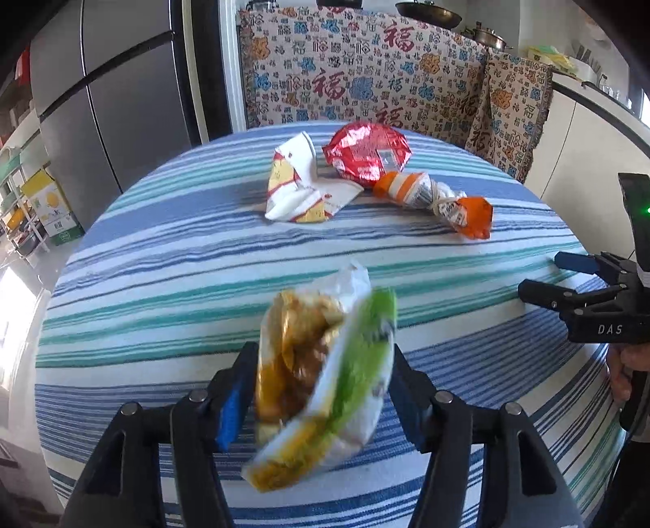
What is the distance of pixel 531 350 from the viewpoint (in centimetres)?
12.2

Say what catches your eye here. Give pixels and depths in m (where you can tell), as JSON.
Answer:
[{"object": "yellow-green snack bag", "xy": [325, 378], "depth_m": 0.078}, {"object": "box", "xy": [53, 211]}, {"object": "white-yellow wrapper", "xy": [300, 187], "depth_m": 0.208}, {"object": "orange-white twisted wrapper", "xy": [439, 200], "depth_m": 0.179}, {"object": "grey fridge", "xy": [122, 106]}, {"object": "patterned cloth", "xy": [365, 76], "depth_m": 0.659}]

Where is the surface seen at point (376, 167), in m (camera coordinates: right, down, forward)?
(0.054, -0.109, 0.220)

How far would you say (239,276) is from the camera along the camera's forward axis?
0.16m

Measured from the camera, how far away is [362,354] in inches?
3.11

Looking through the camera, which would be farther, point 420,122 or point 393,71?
point 420,122

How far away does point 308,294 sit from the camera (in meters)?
0.10

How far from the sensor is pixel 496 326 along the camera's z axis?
0.447 feet

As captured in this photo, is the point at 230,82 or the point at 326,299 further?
the point at 230,82

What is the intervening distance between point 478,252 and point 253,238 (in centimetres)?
18.4

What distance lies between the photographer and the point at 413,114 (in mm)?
781

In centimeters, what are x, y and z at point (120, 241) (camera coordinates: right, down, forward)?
(-19.4, -3.8, 18.3)

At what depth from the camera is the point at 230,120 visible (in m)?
0.70

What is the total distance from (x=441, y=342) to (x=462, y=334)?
0.057ft

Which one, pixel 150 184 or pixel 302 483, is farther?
pixel 150 184

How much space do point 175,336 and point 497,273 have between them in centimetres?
23.6

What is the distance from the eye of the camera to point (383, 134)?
0.23 meters

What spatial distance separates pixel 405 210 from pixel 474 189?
13.4 cm
